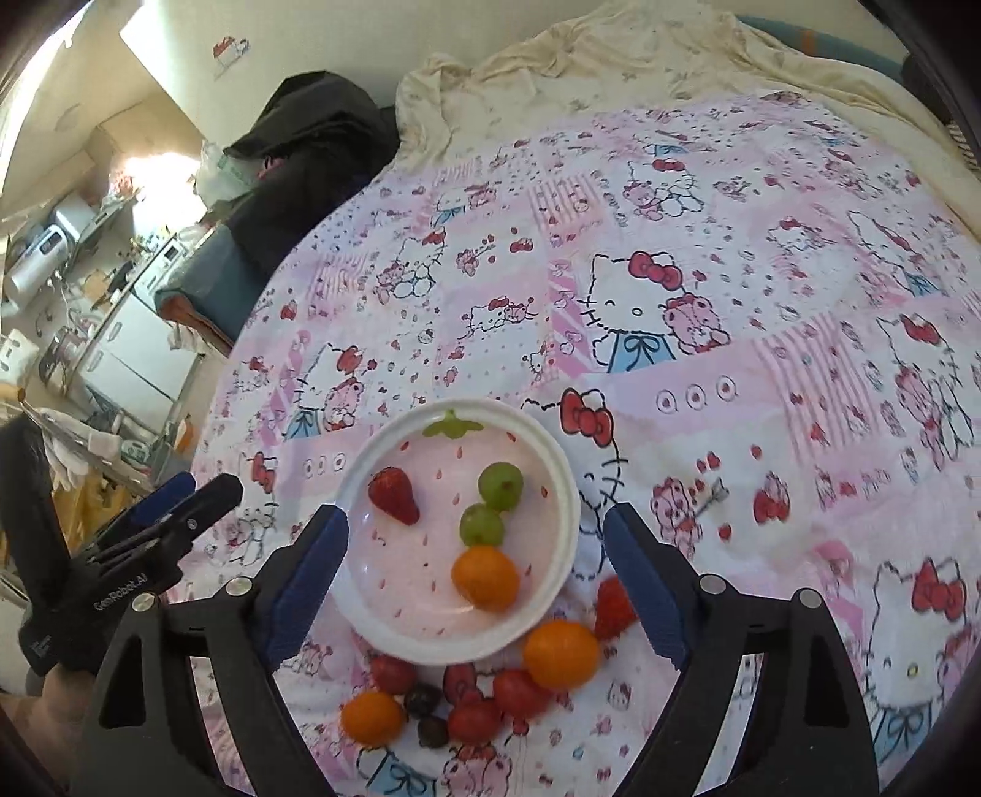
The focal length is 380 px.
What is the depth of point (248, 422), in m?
0.392
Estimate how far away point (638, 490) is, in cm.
22.0
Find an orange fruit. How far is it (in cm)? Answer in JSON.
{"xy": [485, 577], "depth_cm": 20.7}
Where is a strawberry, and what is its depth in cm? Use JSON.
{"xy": [390, 488], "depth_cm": 27.7}
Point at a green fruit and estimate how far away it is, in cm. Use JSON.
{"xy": [502, 482], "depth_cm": 24.4}
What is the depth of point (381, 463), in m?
0.309
